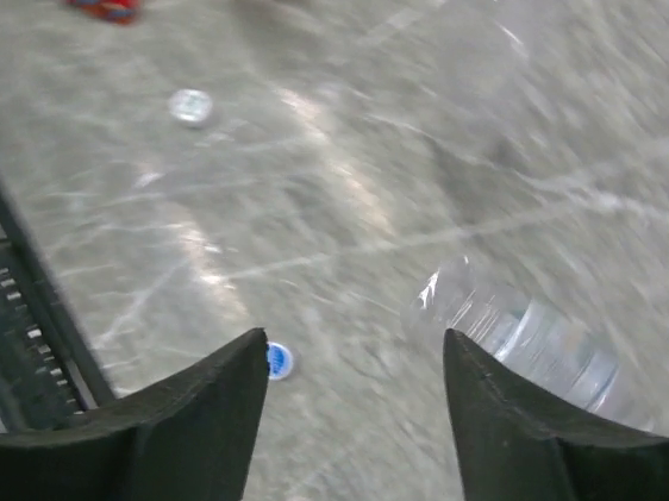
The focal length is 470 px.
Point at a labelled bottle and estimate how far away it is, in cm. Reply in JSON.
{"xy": [541, 344], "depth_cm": 37.7}
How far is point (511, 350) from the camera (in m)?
0.378
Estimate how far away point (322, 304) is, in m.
0.388
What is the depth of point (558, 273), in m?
0.381
